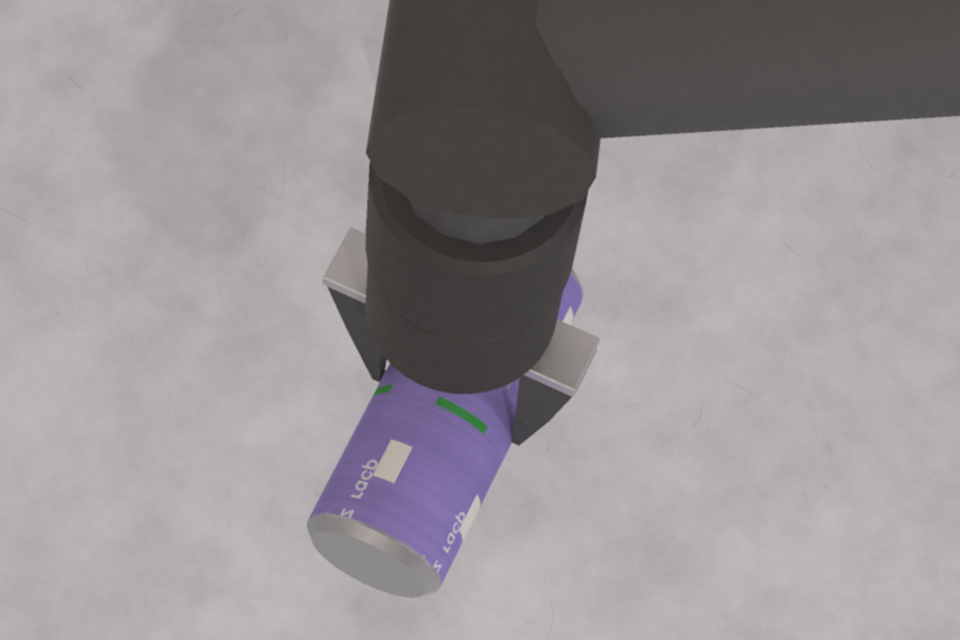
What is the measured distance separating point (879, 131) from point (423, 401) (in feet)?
1.626

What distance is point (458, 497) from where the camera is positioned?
98.5 cm

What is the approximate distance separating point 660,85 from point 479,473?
0.926 ft

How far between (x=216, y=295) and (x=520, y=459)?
0.572 feet

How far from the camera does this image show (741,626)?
130.3cm

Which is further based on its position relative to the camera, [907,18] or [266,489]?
[266,489]

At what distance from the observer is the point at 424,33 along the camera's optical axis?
0.752m

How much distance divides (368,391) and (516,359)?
45.6cm

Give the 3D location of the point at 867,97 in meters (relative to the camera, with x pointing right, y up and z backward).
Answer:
(0.102, 0.058, -0.729)

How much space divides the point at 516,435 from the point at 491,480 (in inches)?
0.74

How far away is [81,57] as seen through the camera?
143.8cm

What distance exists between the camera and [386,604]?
4.297ft

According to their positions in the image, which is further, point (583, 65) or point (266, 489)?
point (266, 489)

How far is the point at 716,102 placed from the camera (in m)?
0.741

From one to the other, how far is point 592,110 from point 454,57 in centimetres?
4.1

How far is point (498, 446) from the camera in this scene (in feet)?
3.284

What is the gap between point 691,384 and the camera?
4.449 feet

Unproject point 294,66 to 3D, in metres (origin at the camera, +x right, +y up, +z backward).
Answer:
(-0.096, 0.131, -1.435)

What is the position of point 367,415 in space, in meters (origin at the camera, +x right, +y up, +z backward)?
(-0.041, -0.034, -1.001)

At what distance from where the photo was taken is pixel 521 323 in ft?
2.868

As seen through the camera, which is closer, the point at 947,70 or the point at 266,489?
the point at 947,70
